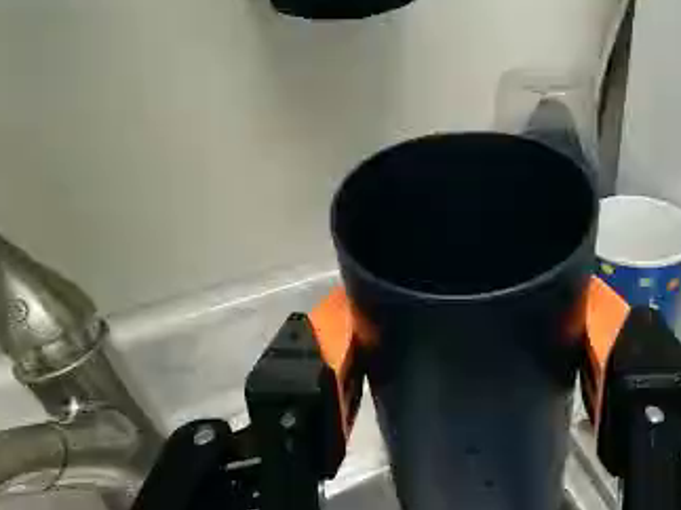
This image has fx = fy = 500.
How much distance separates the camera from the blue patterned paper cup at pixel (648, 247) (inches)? 13.2in
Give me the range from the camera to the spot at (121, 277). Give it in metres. 0.441m
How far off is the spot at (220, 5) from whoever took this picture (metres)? 0.343m
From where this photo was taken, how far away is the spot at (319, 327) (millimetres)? 148mm
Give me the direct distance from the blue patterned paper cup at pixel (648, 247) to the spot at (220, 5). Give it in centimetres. 34.3cm
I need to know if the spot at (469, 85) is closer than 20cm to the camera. no
